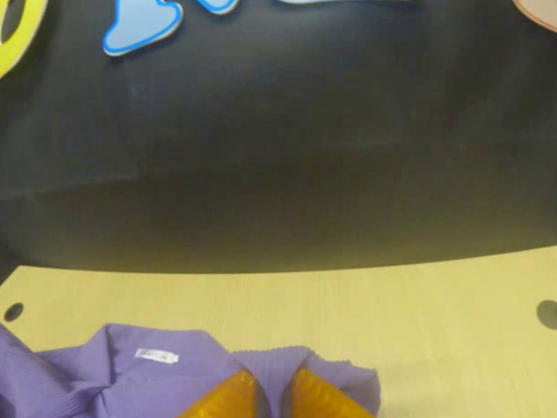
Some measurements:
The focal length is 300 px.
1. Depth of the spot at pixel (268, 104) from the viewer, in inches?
11.0 inches
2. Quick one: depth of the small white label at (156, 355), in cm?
27.5 centimetres
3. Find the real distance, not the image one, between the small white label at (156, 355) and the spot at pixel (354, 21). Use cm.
45.1 centimetres
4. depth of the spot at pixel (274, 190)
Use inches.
13.0 inches
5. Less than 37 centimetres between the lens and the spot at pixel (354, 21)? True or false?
true
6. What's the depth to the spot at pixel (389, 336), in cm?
26.6 centimetres
